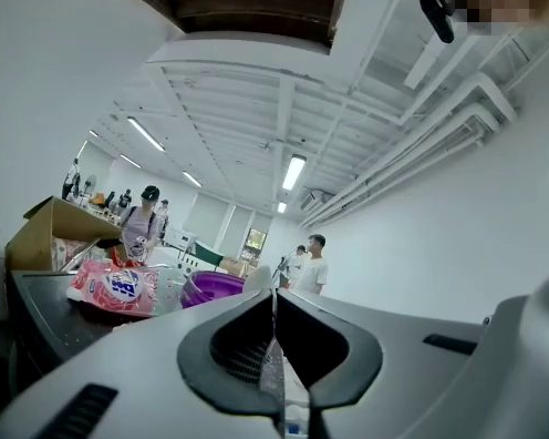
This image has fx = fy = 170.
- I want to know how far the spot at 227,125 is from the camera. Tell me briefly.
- About 2.32 m.
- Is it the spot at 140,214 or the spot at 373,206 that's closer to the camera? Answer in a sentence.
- It's the spot at 140,214.
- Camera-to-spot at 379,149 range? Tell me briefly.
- Close to 1.77 m.
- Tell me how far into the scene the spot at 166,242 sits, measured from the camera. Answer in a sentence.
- It's about 4.65 m away.
